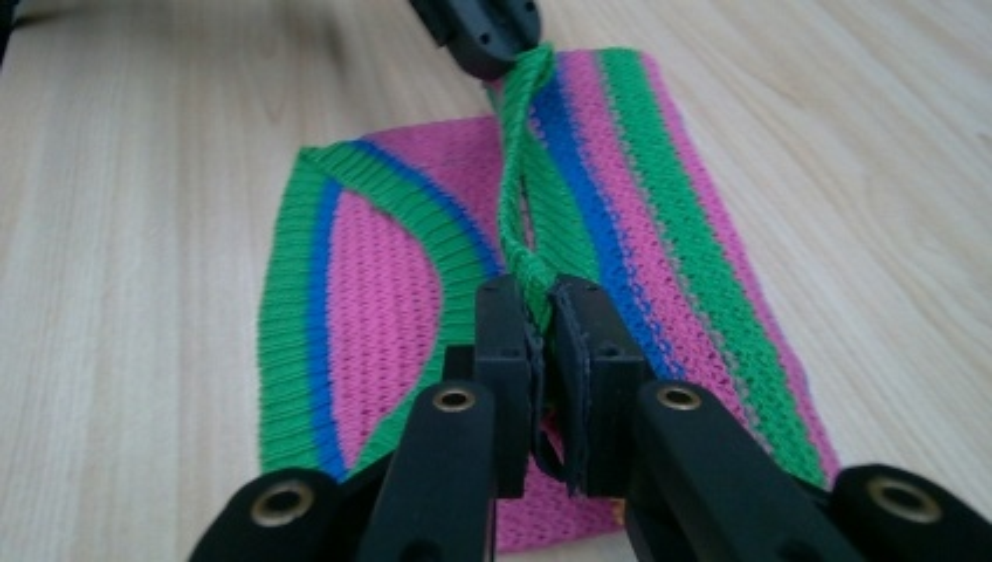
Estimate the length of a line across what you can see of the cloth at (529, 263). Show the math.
True size ≈ 17.3 cm
Edges: (273, 261), (748, 266)
Apparent size = √((748 − 273)² + (266 − 261)²) = 475 px
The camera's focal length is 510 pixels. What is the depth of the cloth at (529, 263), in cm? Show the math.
Distance = focal length × true size ÷ apparent size = 510 × 17.3 ÷ 475 = 18.6 cm
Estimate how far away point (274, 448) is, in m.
0.155
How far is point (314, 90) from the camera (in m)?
0.238
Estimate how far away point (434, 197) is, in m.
0.198
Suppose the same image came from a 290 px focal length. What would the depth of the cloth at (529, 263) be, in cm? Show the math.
Distance = focal length × true size ÷ apparent size = 290 × 17.3 ÷ 475 = 10.6 cm
